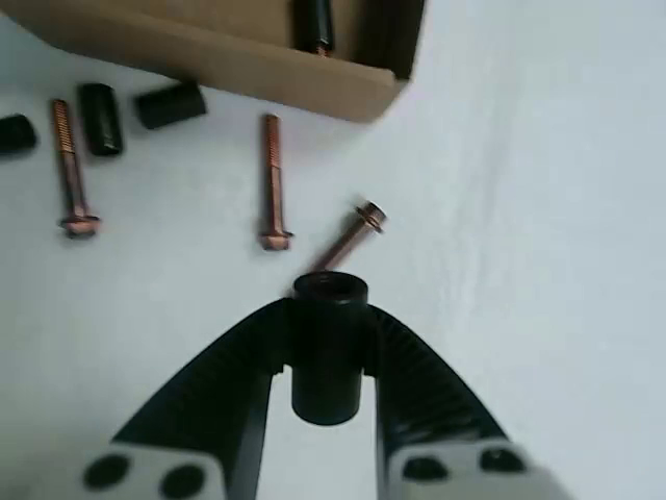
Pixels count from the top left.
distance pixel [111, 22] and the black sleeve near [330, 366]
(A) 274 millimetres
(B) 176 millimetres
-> (B)
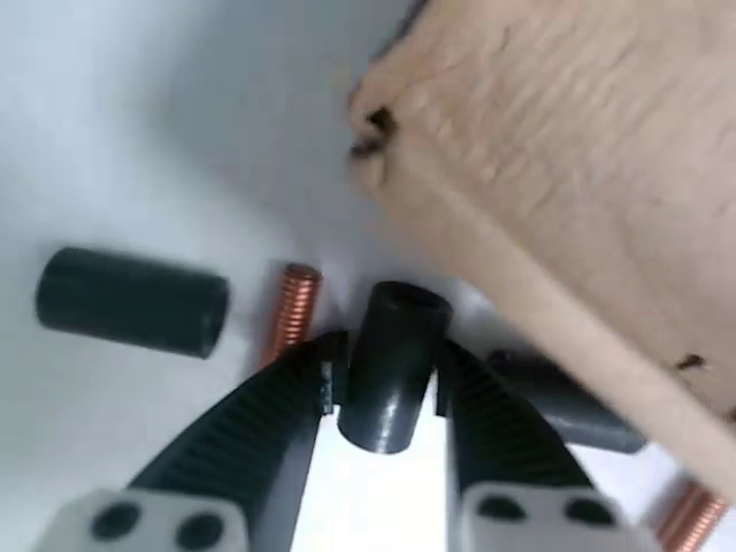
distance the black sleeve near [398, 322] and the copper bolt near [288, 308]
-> 23 millimetres.
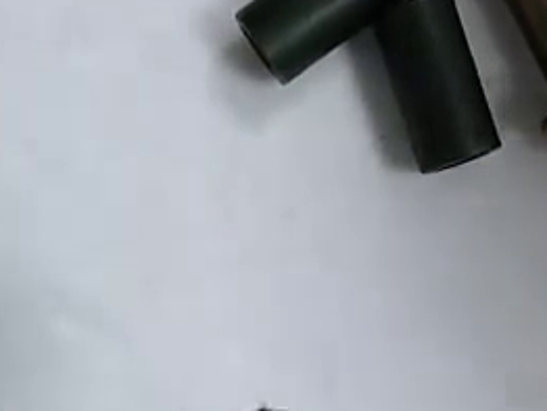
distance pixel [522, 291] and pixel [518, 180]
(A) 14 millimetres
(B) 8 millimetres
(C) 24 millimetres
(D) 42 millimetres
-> (C)
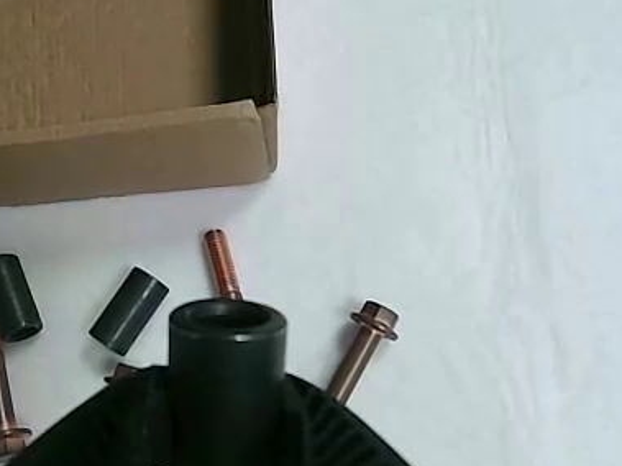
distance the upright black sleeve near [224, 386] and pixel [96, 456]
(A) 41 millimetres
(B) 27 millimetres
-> (B)
